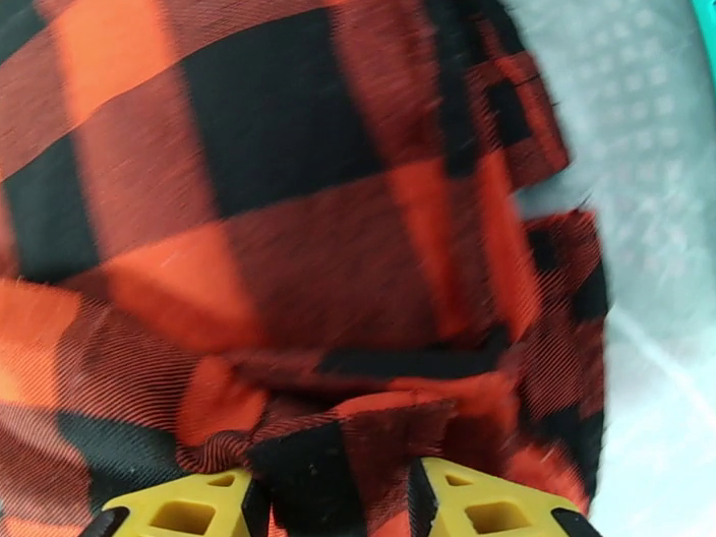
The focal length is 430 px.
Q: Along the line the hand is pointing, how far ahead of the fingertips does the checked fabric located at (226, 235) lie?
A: 2.6 centimetres.
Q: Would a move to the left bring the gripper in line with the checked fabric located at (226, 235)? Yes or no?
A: Yes.
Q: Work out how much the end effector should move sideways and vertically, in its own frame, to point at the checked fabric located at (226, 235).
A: Left: 2.6 centimetres, up: 4.8 centimetres.
